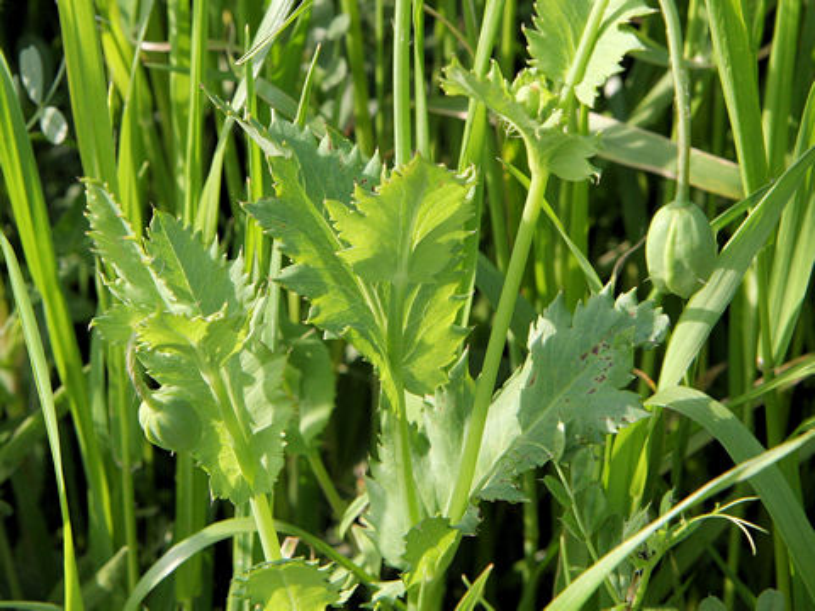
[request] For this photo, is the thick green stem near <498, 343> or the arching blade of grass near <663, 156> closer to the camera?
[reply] thick green stem
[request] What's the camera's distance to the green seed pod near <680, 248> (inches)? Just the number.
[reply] 13.6
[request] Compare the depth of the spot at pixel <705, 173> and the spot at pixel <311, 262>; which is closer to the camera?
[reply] spot at pixel <311, 262>
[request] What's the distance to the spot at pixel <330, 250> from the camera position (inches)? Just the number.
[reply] 13.7
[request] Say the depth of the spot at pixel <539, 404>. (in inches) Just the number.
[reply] 14.3
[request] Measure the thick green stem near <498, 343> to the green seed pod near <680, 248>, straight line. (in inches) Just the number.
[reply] 1.7
